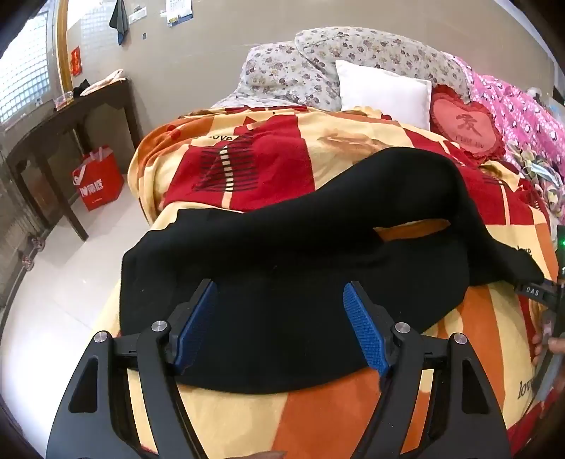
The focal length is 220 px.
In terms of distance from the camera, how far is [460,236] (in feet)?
0.660

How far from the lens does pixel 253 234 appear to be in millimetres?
199

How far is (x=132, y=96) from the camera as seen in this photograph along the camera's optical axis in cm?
108.1

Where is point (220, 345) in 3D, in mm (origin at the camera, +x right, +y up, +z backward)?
(-49, -96, -161)

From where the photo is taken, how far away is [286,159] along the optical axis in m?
0.304

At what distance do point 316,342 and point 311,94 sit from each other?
2.768 ft

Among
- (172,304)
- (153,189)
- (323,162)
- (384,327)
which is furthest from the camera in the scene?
(153,189)

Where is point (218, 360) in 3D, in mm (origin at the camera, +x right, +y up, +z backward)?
(-51, -107, -152)

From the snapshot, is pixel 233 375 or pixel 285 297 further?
pixel 285 297

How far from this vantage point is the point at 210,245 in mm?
200

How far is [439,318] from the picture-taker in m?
0.142

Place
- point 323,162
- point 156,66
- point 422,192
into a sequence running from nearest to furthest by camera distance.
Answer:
point 422,192 → point 323,162 → point 156,66

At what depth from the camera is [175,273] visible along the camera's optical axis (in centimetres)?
20.6

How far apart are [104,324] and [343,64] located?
39.65 inches

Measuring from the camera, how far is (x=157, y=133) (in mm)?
455

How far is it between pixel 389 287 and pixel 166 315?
0.217m

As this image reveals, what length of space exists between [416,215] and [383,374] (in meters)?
0.217

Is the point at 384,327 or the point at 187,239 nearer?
the point at 384,327

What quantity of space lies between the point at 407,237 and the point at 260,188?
0.214 metres

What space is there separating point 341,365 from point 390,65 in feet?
3.333

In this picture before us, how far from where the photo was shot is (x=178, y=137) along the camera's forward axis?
447 millimetres

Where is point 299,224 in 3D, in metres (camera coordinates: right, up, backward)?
(0.019, 0.006, -0.199)

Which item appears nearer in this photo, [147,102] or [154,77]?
[154,77]
